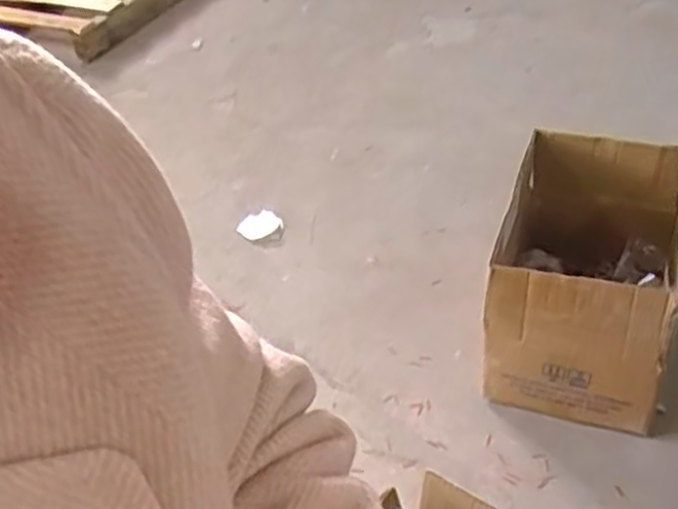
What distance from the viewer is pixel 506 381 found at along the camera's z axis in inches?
48.86

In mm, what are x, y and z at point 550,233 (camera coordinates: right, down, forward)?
(392, -39, 1412)

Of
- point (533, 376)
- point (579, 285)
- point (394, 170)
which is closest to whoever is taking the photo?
point (579, 285)

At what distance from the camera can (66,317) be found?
0.236 m

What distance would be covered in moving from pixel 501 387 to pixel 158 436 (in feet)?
3.599

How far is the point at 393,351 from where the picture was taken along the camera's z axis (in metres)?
1.419

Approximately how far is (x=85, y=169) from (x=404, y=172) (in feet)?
5.257

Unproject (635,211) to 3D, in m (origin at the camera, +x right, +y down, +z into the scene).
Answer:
(0.521, -0.075, 1.330)

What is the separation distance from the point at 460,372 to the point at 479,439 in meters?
0.136

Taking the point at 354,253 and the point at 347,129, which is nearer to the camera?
the point at 354,253

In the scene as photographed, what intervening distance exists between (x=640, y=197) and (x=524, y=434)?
1.496 feet

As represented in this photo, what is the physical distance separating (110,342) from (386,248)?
1459 mm

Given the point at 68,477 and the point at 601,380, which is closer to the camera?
the point at 68,477

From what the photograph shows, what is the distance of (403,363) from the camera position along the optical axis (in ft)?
4.594

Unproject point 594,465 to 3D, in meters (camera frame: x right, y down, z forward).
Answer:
(0.403, 0.333, 1.198)

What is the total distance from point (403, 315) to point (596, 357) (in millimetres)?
433

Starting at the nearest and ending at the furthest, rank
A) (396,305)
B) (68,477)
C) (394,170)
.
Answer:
1. (68,477)
2. (396,305)
3. (394,170)

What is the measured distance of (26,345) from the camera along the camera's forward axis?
0.231 metres

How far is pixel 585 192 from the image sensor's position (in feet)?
4.481

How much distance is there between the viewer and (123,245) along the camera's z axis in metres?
0.247

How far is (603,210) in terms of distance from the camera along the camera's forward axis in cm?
136.1

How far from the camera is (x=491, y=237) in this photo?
1596mm

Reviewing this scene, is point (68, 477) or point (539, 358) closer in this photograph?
point (68, 477)
